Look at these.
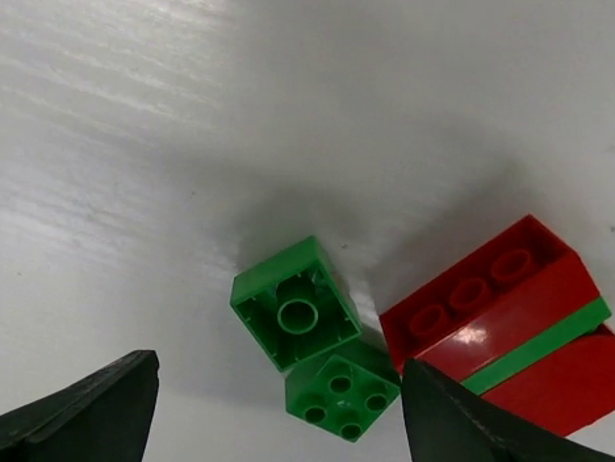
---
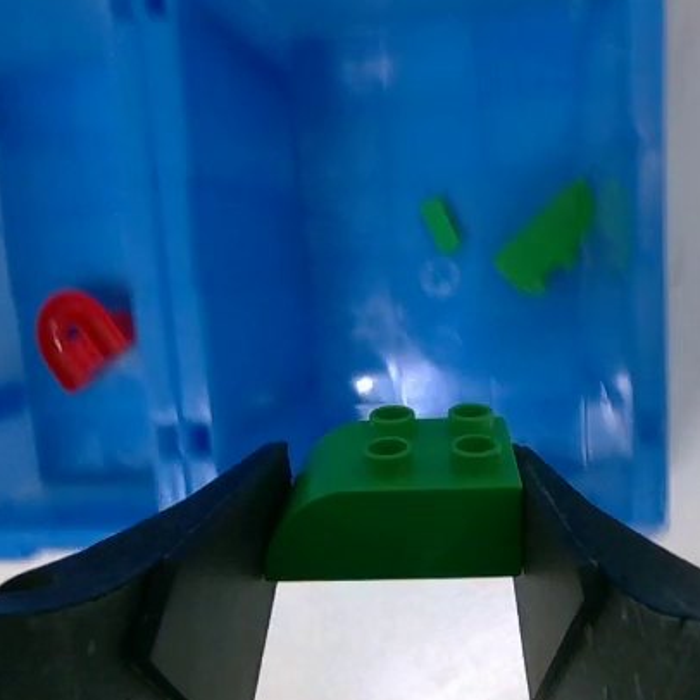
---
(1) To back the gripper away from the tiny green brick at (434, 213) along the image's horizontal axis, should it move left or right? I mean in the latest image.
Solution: Left.
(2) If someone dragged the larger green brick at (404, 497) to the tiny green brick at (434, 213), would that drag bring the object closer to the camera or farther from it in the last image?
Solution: Farther.
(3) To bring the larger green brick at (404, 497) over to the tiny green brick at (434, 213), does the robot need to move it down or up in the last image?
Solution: Up.
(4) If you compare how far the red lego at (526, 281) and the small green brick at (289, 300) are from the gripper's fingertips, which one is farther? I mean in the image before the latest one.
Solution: The red lego.
